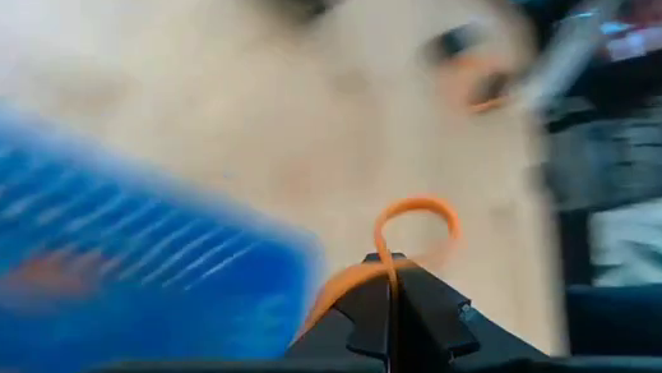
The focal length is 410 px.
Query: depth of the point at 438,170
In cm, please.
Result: Looking through the camera, the point at 438,170 is about 30.9 cm away.
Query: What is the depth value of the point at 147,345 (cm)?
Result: In this image, the depth of the point at 147,345 is roughly 15.2 cm.
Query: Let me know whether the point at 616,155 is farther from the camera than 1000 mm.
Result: Yes.
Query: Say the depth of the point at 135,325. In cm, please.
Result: Along the camera's viewing axis, the point at 135,325 is 15.2 cm out.
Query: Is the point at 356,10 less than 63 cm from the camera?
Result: Yes.
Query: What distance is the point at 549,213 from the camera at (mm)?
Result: The point at 549,213 is at a depth of 418 mm.
